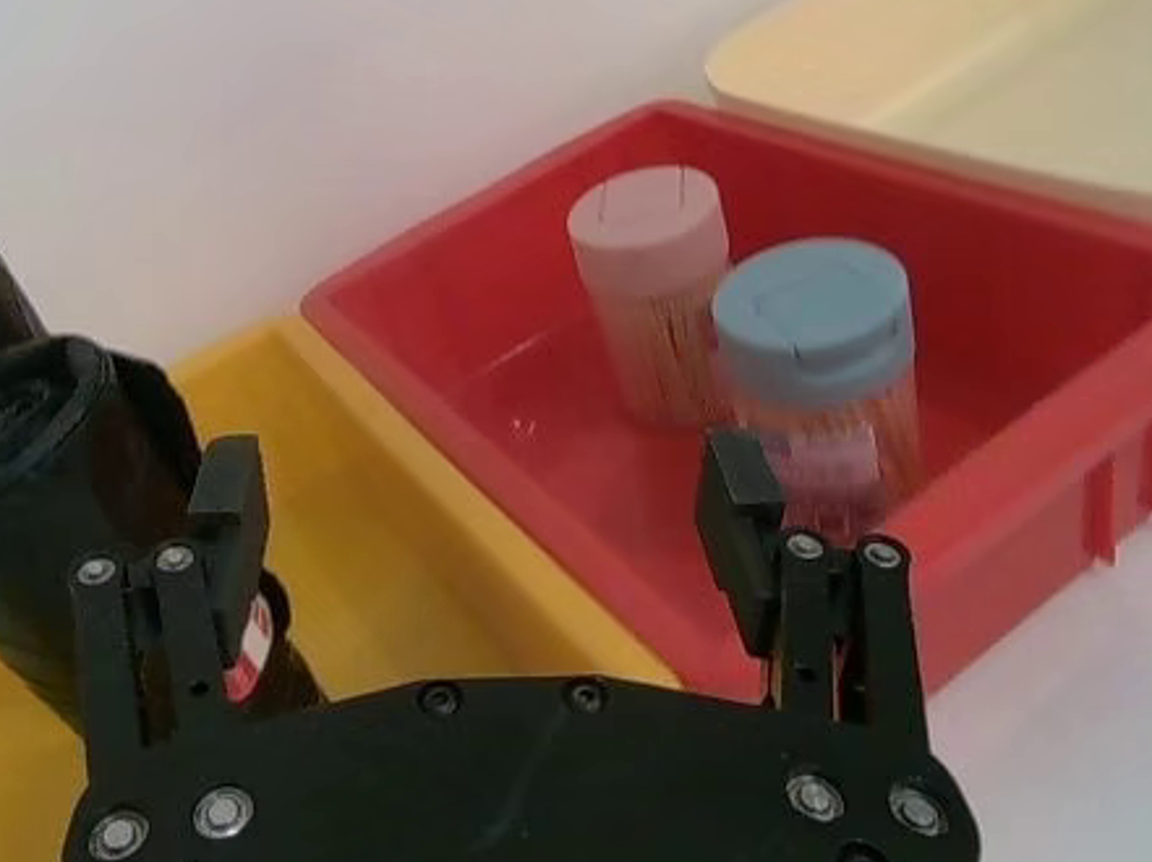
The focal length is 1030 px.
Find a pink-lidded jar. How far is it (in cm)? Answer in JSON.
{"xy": [651, 233], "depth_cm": 31.0}
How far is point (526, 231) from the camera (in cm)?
41.1
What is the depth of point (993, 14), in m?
0.507
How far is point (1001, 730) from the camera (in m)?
0.242
